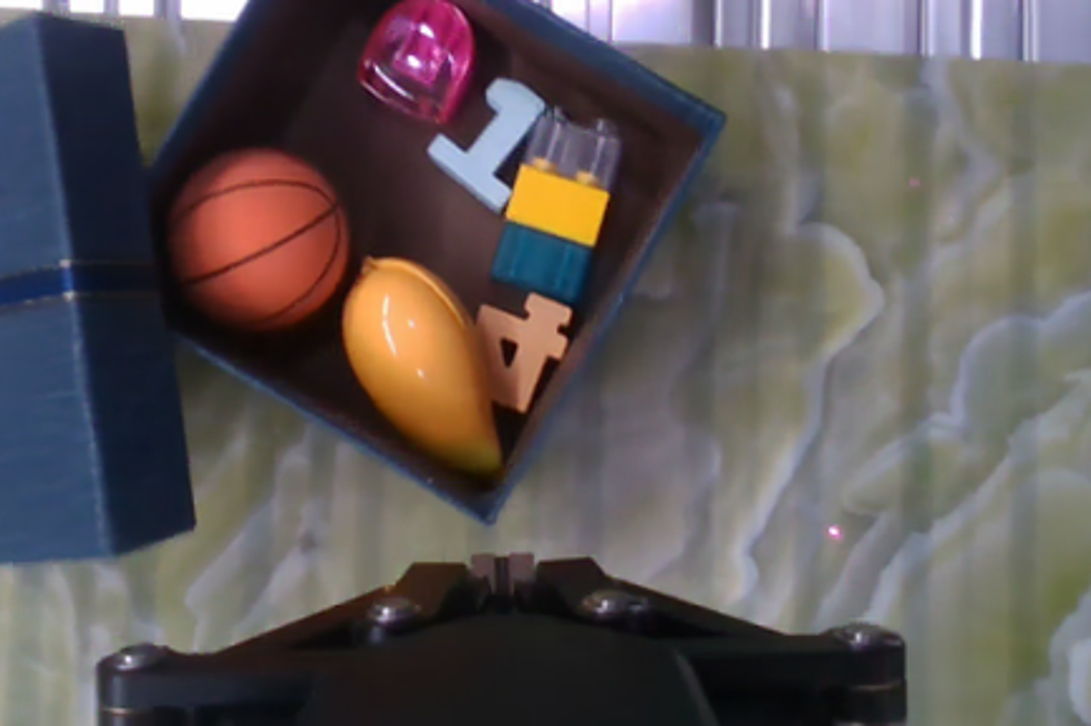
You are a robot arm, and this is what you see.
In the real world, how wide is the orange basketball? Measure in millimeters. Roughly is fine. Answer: ~56 millimetres
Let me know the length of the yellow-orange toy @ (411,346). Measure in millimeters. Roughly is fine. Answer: ~82 millimetres
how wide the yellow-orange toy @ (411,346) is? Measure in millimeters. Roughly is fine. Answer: ~42 millimetres
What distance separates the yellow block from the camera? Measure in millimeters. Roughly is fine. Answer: ~390 millimetres
